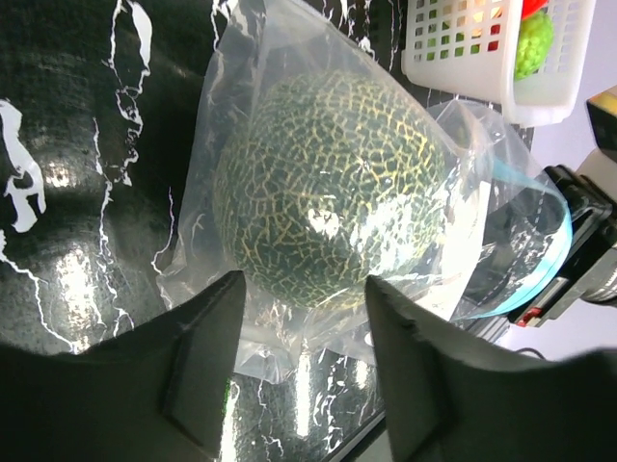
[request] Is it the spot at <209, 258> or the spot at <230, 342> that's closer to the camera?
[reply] the spot at <230, 342>
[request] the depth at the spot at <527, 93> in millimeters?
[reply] 435 millimetres
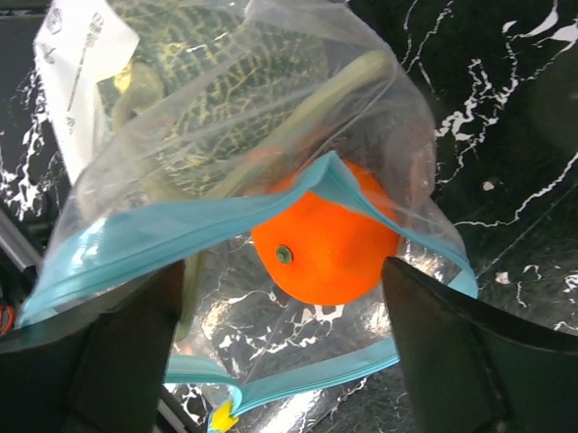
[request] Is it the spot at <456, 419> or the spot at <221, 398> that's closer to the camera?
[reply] the spot at <456, 419>
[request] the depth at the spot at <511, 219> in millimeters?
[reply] 193 millimetres
